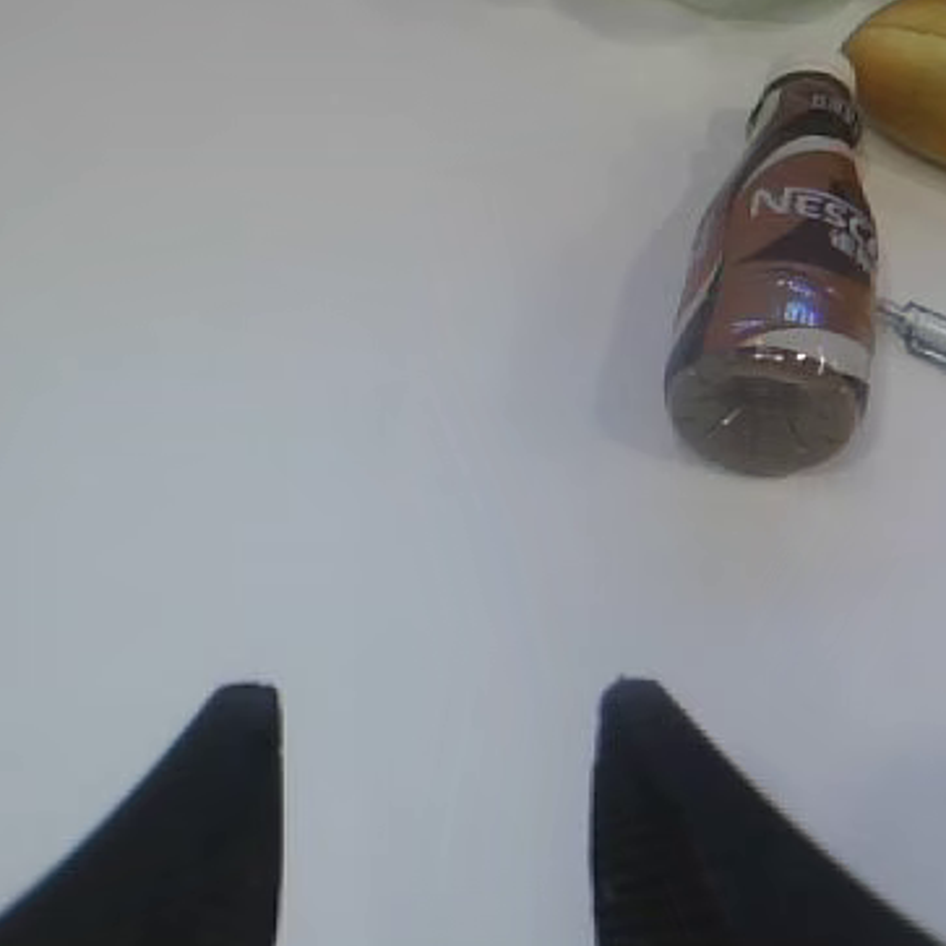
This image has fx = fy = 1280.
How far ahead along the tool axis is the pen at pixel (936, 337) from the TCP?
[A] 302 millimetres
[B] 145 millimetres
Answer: [A]
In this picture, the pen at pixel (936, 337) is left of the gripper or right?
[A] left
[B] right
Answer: [B]
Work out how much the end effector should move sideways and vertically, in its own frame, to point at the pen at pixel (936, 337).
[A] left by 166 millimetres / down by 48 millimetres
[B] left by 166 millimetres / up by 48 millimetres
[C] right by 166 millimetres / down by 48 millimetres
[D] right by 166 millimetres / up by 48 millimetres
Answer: [C]
